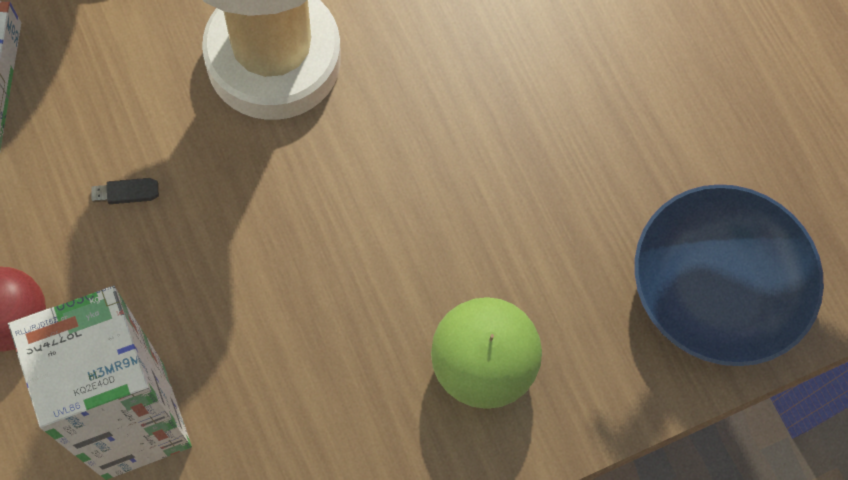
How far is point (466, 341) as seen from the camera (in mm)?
897

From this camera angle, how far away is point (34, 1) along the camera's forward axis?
3.454 ft

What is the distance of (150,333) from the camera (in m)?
0.963

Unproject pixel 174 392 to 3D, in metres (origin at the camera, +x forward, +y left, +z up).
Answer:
(0.949, 0.186, -0.114)

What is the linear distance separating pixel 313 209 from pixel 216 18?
172 mm

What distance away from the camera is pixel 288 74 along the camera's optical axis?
1001mm

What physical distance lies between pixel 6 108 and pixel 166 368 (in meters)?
0.253

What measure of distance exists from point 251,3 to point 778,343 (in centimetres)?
46.0

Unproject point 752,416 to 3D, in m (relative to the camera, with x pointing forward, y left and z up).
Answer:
(1.760, -0.454, -0.244)

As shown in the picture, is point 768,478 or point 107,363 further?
point 768,478

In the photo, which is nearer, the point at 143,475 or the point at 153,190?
the point at 143,475

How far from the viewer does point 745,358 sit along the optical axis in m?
0.949

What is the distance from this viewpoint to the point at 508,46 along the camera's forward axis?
41.60 inches

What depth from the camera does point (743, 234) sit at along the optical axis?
1000 millimetres

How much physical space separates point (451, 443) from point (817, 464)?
963 millimetres

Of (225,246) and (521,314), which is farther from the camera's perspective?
(225,246)

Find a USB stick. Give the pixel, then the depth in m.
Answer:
(126, 191), 0.992 m

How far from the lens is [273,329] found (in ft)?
3.177
